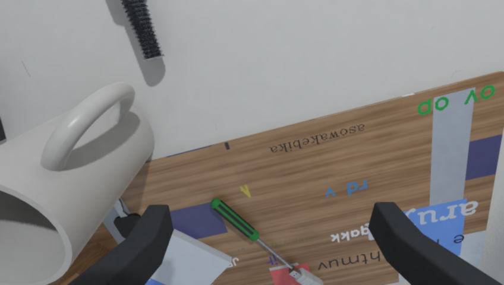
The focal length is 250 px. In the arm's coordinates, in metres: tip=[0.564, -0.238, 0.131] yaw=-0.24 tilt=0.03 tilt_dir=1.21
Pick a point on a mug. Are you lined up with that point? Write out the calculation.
Mug: pixel (68, 184)
Going straight down, the gripper lands at: (261, 130)
Error right in the picture ≈ -0.096 m
Error up in the picture ≈ 0.017 m, after correcting for the viewing angle (in raw pixels, the point is below the landing spot)
Picture right, in the arm's axes = (cos(yaw), sin(yaw)) = (cos(-0.24), sin(-0.24)) = (0.971, -0.238)
Picture up, in the arm's axes = (-sin(yaw), cos(yaw)) = (0.238, 0.971)
Move = error right · picture right + error up · picture up = -0.096 · (0.971, -0.238) + 0.017 · (0.238, 0.971) = (-0.089, 0.039) m
Target = tip + move = (0.564, -0.238) + (-0.089, 0.039) = (0.475, -0.199) m
Distance to move = √((-0.089)² + 0.039²) = 0.097 m
Lined up (within 0.02 m)? 0.097 ≥ 0.02, so no
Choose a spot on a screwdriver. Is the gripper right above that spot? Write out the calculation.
Screwdriver: pixel (241, 225)
Going straight down, the gripper lands at: (261, 130)
Error right in the picture ≈ -0.018 m
Error up in the picture ≈ -0.093 m
Picture right, in the arm's axes = (cos(yaw), sin(yaw)) = (cos(-0.24), sin(-0.24)) = (0.971, -0.238)
Picture up, in the arm's axes = (-sin(yaw), cos(yaw)) = (0.238, 0.971)
Move = error right · picture right + error up · picture up = -0.018 · (0.971, -0.238) + (-0.093) · (0.238, 0.971) = (-0.040, -0.086) m
Target = tip + move = (0.564, -0.238) + (-0.040, -0.086) = (0.524, -0.324) m
Distance to move = √((-0.040)² + (-0.086)²) = 0.095 m
Lined up (within 0.02 m)? 0.095 ≥ 0.02, so no
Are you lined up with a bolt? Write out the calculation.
Bolt: pixel (142, 28)
Going straight down, the gripper lands at: (261, 130)
Error right in the picture ≈ -0.079 m
Error up in the picture ≈ 0.082 m
Picture right, in the arm's axes = (cos(yaw), sin(yaw)) = (cos(-0.24), sin(-0.24)) = (0.971, -0.238)
Picture up, in the arm's axes = (-sin(yaw), cos(yaw)) = (0.238, 0.971)
Move = error right · picture right + error up · picture up = -0.079 · (0.971, -0.238) + 0.082 · (0.238, 0.971) = (-0.057, 0.098) m
Target = tip + move = (0.564, -0.238) + (-0.057, 0.098) = (0.507, -0.140) m
Distance to move = √((-0.057)² + 0.098²) = 0.113 m
Lined up (within 0.02 m)? 0.113 ≥ 0.02, so no
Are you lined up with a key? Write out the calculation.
Key: pixel (125, 219)
Going straight down, the gripper lands at: (261, 130)
Error right in the picture ≈ -0.133 m
Error up in the picture ≈ -0.091 m
Picture right, in the arm's axes = (cos(yaw), sin(yaw)) = (cos(-0.24), sin(-0.24)) = (0.971, -0.238)
Picture up, in the arm's axes = (-sin(yaw), cos(yaw)) = (0.238, 0.971)
Move = error right · picture right + error up · picture up = -0.133 · (0.971, -0.238) + (-0.091) · (0.238, 0.971) = (-0.151, -0.057) m
Target = tip + move = (0.564, -0.238) + (-0.151, -0.057) = (0.413, -0.295) m
Distance to move = √((-0.151)² + (-0.057)²) = 0.161 m
Lined up (within 0.02 m)? 0.161 ≥ 0.02, so no
